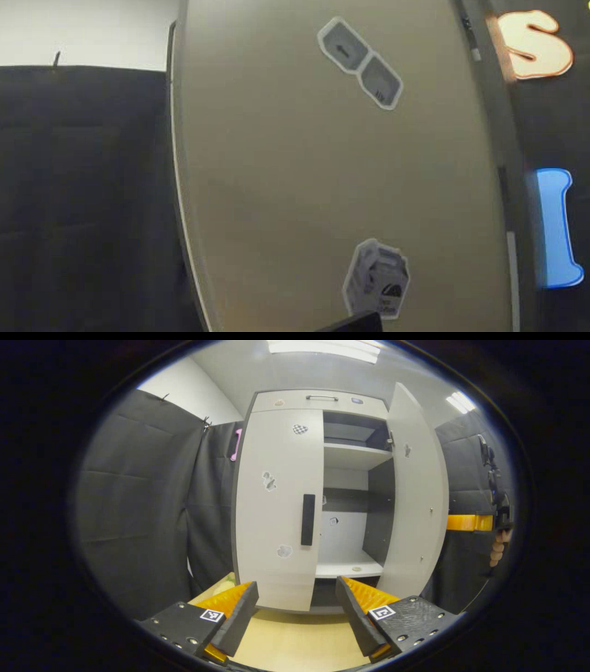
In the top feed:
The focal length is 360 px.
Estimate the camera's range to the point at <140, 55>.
182.0 centimeters.

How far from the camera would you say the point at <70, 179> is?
108.7 centimeters.

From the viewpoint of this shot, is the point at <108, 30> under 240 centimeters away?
Yes.

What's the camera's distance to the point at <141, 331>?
109.4 centimeters.

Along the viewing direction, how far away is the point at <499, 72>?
25.0 centimeters.

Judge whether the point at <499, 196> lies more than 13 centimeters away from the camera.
Yes.

